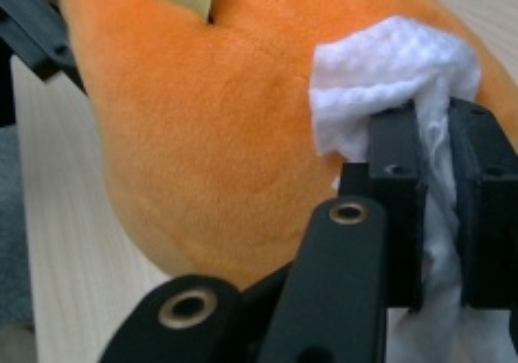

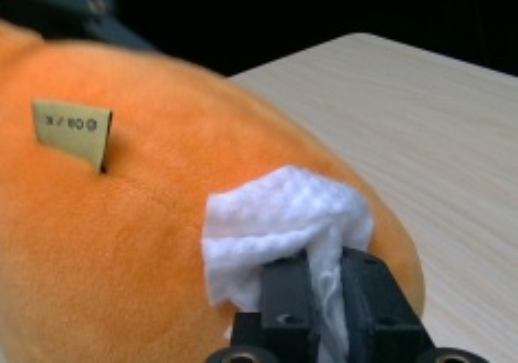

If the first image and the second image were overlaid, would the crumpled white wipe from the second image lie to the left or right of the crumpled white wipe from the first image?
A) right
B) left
B)
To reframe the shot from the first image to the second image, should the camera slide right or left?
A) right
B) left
A)
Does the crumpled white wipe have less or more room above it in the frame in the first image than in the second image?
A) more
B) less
B)
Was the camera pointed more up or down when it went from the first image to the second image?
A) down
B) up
B)
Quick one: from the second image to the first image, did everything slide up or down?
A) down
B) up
B)
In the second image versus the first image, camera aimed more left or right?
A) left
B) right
B)
